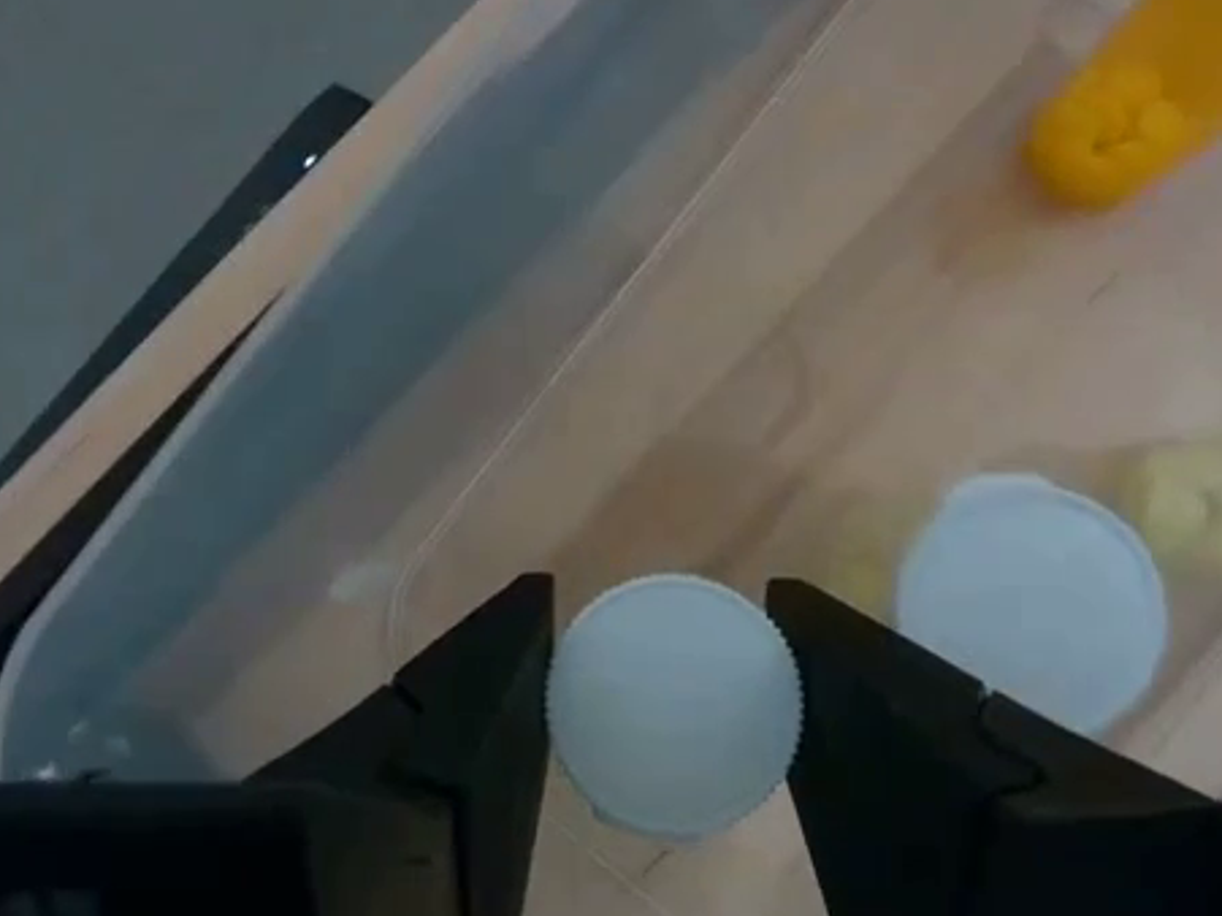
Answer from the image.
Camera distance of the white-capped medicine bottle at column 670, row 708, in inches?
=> Roughly 3.5 in
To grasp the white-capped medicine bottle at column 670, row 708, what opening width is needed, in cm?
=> Roughly 2.6 cm
